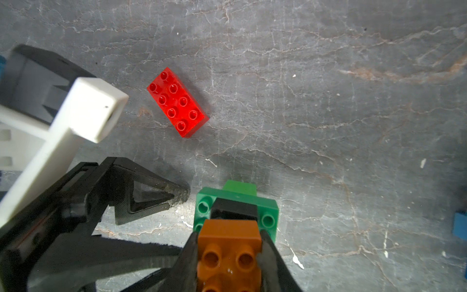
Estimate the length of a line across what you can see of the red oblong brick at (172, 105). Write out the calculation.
True size ≈ 3.3 cm
Opposite edges: (163, 113), (189, 93)
Apparent size = √((189 − 163)² + (113 − 93)²) = 33 px
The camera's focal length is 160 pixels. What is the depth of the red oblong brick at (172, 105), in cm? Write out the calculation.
Distance = focal length × true size / apparent size = 160 × 3.3 / 33 = 16.0 cm
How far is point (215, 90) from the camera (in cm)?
18.3
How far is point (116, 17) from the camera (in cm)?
19.7
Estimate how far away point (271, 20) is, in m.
0.172
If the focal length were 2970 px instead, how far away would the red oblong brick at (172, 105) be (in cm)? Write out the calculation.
Distance = focal length × true size / apparent size = 2970 × 3.3 / 33 = 297.0 cm
